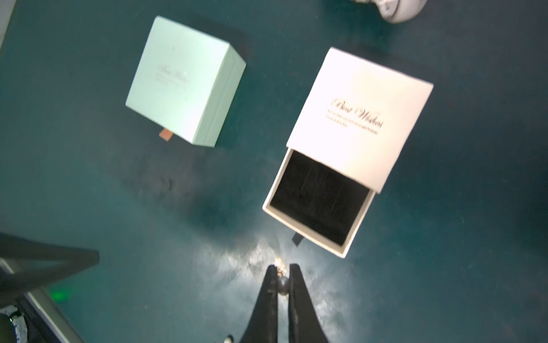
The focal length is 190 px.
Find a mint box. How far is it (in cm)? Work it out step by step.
Pixel: (191, 67)
Edge pixels: (138, 65), (231, 101)
Size in the image = √((231 − 138)² + (101 − 65)²) = 100 px
Physical size ≈ 10.2 cm
Depth = focal length × physical size ÷ size in the image = 190 × 10.2 ÷ 100 = 19.4 cm
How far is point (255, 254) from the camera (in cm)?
20.7
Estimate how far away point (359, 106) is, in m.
0.146
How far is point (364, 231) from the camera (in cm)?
18.0
